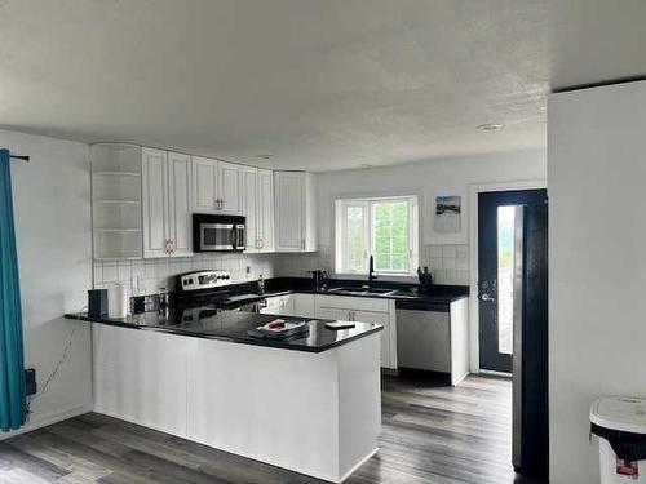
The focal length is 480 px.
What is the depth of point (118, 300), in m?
3.94
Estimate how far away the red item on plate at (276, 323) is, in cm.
319.9
